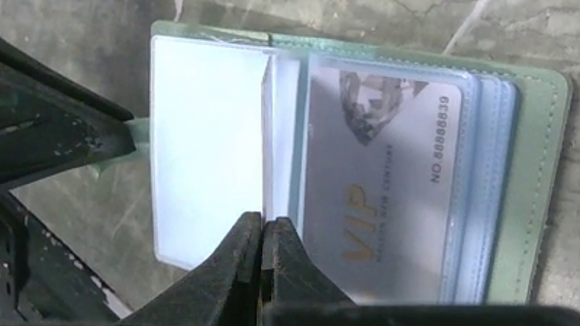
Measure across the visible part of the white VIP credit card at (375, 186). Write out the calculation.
Real size ≈ 4.5 cm
Edges: (305, 179), (451, 194)
Size in the image = sqrt((451 - 305)^2 + (194 - 179)^2) = 147 px
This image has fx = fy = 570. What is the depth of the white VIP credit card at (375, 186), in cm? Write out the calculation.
Distance from the camera = focal length * real size / size in the image = 570 * 4.5 / 147 = 17.4 cm
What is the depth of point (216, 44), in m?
0.188
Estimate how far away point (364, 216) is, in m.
0.172
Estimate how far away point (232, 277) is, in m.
0.100
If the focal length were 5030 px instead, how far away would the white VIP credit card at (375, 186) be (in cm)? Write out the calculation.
Distance from the camera = focal length * real size / size in the image = 5030 * 4.5 / 147 = 154.0 cm
